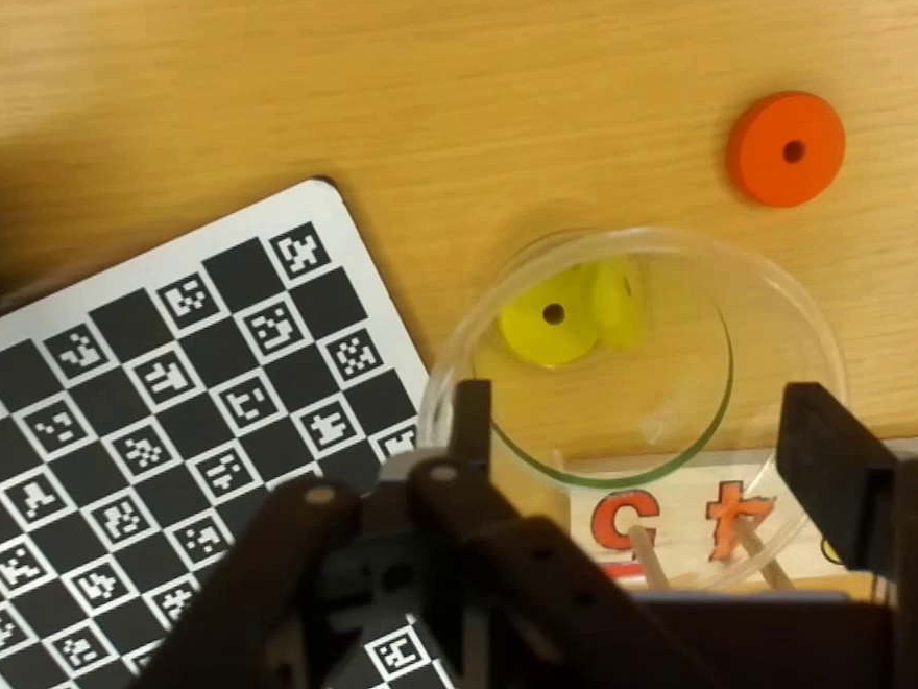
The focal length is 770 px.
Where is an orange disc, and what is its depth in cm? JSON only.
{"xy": [786, 139], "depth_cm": 24.9}
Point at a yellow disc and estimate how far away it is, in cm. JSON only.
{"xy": [545, 322], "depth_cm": 25.9}
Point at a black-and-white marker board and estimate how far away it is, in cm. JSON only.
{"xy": [63, 455], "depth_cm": 26.0}
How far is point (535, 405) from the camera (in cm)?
28.3
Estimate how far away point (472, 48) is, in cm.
24.2
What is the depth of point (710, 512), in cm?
29.0
